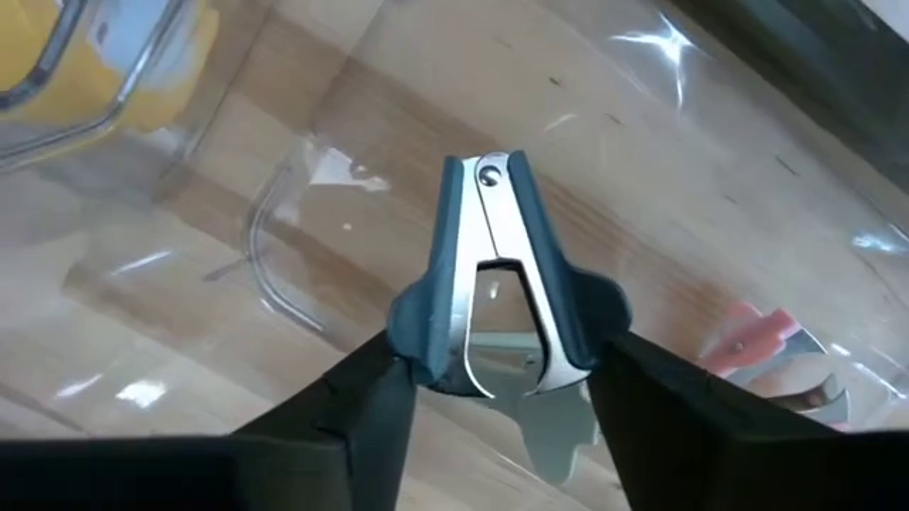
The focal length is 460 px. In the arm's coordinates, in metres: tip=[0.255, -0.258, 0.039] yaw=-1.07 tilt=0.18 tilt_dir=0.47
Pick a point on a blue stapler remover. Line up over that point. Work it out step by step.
Blue stapler remover: pixel (496, 284)
Where the gripper would land: (506, 336)
Error right in the image ≈ -0.003 m
Error up in the image ≈ 0.015 m
Image right, in the arm's axes = (cos(yaw), sin(yaw)) = (cos(-1.07), sin(-1.07)) = (0.480, -0.877)
Image up, in the arm's axes = (-sin(yaw), cos(yaw)) = (0.877, 0.480)
Move = error right · image right + error up · image up = -0.003 · (0.480, -0.877) + 0.015 · (0.877, 0.480) = (0.012, 0.010) m
New position = tip + move = (0.255, -0.258) + (0.012, 0.010) = (0.267, -0.248) m
Length of the move = √(0.012² + 0.010²) = 0.016 m
Already lined up (within 0.02 m)? 0.016 < 0.02, so yes
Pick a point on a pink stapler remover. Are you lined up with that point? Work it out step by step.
Pink stapler remover: pixel (769, 341)
Where the gripper would land: (506, 336)
Error right in the image ≈ 0.092 m
Error up in the image ≈ -0.016 m
Image right, in the arm's axes = (cos(yaw), sin(yaw)) = (cos(-1.07), sin(-1.07)) = (0.480, -0.877)
Image up, in the arm's axes = (-sin(yaw), cos(yaw)) = (0.877, 0.480)
Move = error right · image right + error up · image up = 0.092 · (0.480, -0.877) + (-0.016) · (0.877, 0.480) = (0.030, -0.088) m
New position = tip + move = (0.255, -0.258) + (0.030, -0.088) = (0.285, -0.346) m
Length of the move = √(0.030² + (-0.088)²) = 0.093 m
Lined up (within 0.02 m)? 0.093 ≥ 0.02, so no
